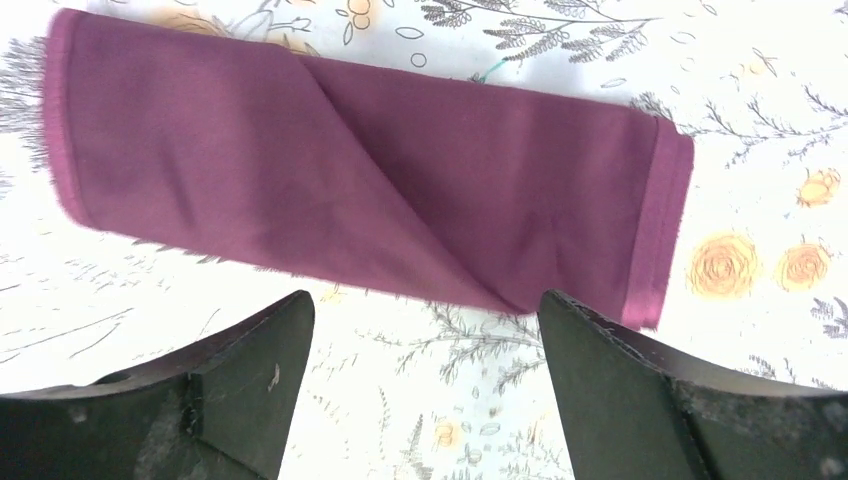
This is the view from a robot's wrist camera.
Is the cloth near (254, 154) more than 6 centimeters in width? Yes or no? Yes
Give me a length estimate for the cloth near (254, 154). Roughly 24.9 centimeters
